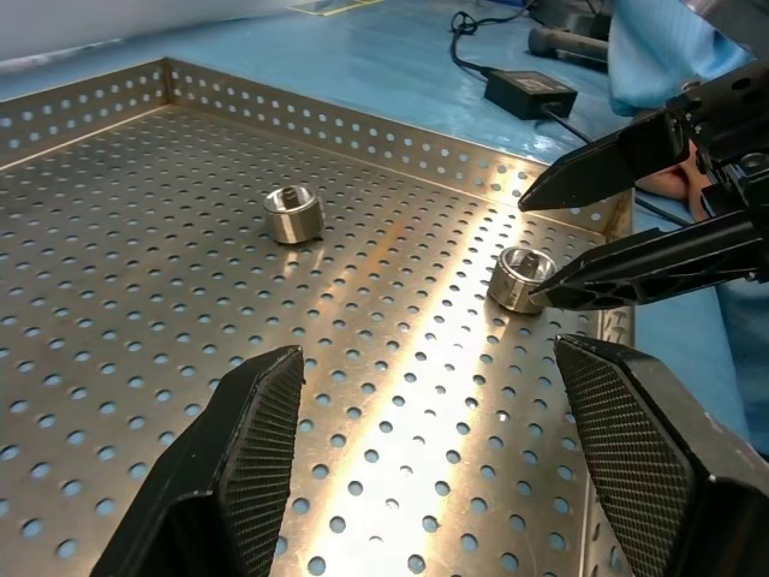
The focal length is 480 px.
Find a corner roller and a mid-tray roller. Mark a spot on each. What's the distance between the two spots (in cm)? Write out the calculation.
Corner roller: pixel (524, 278), depth ≈ 24.5 cm
Mid-tray roller: pixel (293, 214), depth ≈ 26.9 cm
Offset across the image ≈ 12.9 cm
Depth offset = 26.9 - 24.5 = 2.4 cm
Total distance = √(offset across the image² + depth offset²) = √(12.9² + 2.4²) = 13.1 cm
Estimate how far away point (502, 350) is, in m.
0.24
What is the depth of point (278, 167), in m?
0.36
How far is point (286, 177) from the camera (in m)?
0.35
